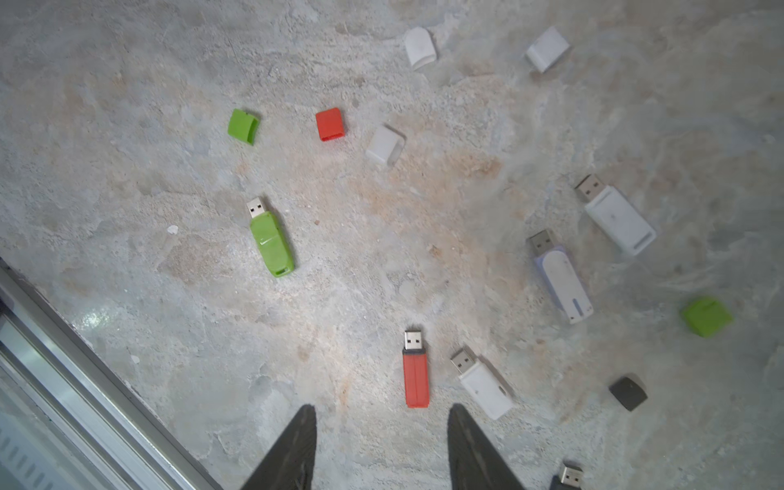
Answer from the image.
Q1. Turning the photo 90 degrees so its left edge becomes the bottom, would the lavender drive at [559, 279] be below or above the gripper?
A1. Above

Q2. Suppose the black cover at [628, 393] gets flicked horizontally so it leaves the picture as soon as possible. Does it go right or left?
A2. Right

